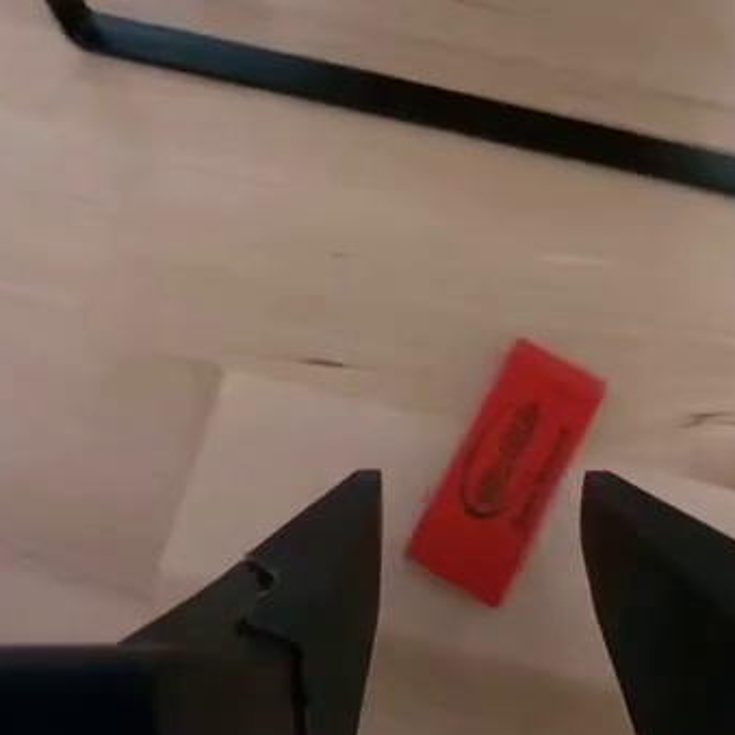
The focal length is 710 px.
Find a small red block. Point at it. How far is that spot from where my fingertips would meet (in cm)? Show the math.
Where the fingertips would meet: at (491, 495), depth ≈ 10.9 cm
Small red block: at (480, 523), depth ≈ 12.8 cm
Ahead = object depth - fingertip depth = 12.8 - 10.9 = 1.9 cm
Right of the fingertips ≈ 0.0 cm
Down from the fingertips ≈ 0.8 cm
Distance = √(ahead² + right² + down²) = √(1.9² + 0.0² + 0.8²) = 2.1 cm
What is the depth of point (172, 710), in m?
0.035
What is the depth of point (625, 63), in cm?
17.1
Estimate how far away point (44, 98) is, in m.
0.160
